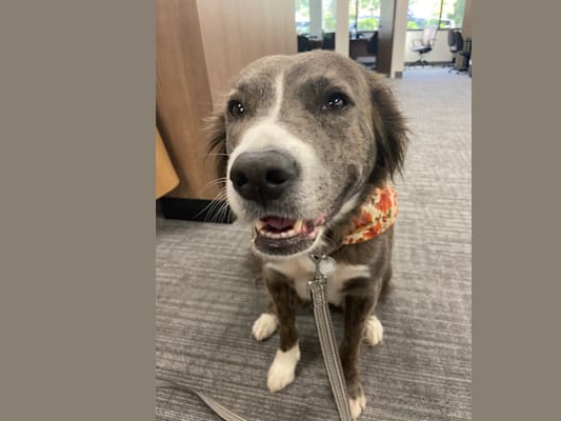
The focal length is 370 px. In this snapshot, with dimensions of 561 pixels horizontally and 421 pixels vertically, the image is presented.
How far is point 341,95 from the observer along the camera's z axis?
1.16 m

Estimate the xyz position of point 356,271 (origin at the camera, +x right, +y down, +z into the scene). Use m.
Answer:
(0.27, 0.21, 1.29)

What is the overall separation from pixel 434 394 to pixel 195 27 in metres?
2.26

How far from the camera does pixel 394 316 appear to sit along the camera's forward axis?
174 cm

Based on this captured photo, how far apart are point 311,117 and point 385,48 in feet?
35.4

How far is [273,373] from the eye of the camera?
1.46 metres

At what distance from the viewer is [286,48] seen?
158 inches

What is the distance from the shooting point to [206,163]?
2415 mm

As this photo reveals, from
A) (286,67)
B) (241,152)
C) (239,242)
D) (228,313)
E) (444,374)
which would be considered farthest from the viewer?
(239,242)

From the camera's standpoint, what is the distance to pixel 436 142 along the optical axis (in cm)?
403

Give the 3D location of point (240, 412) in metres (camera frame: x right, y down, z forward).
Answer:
(-0.15, 0.74, 1.39)

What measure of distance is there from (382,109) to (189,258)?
1535mm

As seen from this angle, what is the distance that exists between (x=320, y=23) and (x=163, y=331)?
1356 centimetres

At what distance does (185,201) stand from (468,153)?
2.74m

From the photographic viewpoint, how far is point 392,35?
990 centimetres

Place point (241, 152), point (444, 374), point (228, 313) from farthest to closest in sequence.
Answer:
point (228, 313), point (444, 374), point (241, 152)

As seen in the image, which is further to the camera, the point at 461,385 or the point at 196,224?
the point at 196,224

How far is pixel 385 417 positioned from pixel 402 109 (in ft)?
3.75

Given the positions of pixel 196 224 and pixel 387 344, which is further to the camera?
pixel 196 224

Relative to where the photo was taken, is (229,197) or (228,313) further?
(228,313)

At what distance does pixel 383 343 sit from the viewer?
1596mm

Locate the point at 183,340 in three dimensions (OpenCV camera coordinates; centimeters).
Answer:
(-44, 59, 173)

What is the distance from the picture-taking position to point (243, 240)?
251 cm
